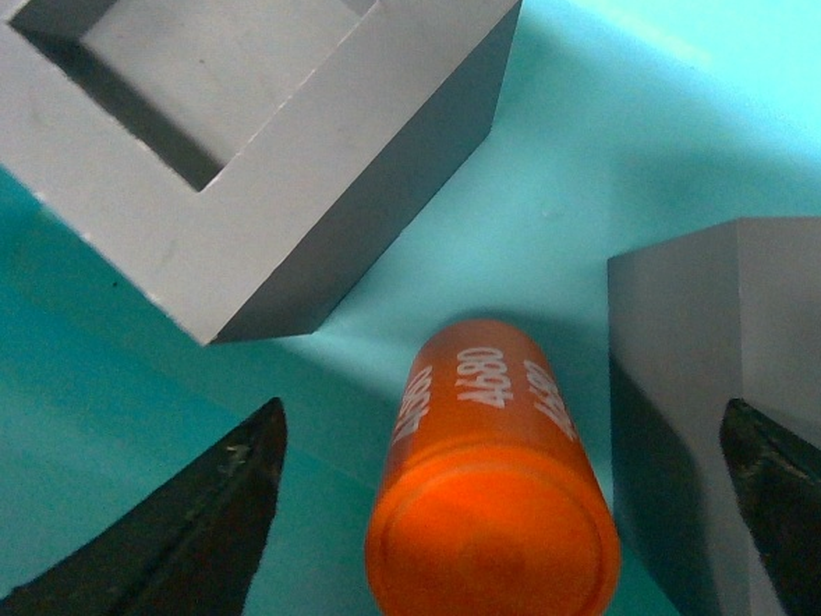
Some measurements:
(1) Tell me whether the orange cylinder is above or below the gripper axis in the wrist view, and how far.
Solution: 0.8 cm down
